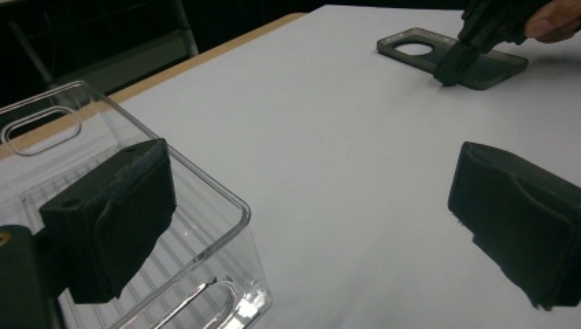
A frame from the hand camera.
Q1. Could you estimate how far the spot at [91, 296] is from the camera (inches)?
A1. 2.5 in

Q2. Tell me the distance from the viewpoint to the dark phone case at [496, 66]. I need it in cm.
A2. 34.2 cm

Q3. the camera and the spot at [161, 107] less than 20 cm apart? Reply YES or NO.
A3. NO

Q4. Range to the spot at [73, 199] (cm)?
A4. 6.1 cm

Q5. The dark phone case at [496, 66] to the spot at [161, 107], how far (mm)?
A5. 406 mm

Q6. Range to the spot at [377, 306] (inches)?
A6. 6.2 in

